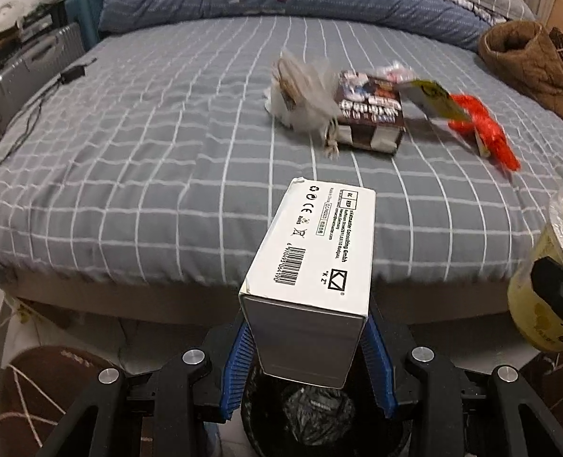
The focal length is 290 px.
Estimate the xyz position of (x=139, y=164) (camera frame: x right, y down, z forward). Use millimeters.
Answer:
(-179, -80, 328)

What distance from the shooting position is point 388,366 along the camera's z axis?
0.069m

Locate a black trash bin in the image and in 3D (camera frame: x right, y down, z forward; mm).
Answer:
(324,447), at (83, 483, 505)

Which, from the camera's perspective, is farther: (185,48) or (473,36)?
(473,36)

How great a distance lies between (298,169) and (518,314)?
10.08 inches

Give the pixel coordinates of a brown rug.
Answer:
(39,395)

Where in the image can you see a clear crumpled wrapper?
[305,94]

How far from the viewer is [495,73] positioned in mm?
637

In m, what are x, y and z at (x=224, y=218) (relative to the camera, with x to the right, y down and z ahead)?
(-0.057, -0.010, 0.287)

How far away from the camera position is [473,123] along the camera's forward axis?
0.344 meters

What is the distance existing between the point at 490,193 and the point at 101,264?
1.589ft

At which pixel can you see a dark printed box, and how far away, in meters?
(369, 111), 0.327 meters

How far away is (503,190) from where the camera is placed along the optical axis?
30.8 centimetres

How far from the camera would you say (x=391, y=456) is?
35.6 centimetres

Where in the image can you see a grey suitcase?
[20, 78]

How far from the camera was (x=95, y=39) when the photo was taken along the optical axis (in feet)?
2.526

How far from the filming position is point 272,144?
344 mm

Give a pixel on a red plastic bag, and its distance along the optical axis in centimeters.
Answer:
(485,130), 33.0 centimeters

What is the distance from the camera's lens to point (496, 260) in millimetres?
280

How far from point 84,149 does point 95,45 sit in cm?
86.5

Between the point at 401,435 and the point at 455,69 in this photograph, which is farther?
the point at 455,69

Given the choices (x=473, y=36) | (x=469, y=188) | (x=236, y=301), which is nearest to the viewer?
(x=469, y=188)

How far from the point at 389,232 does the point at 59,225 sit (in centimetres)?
38.4
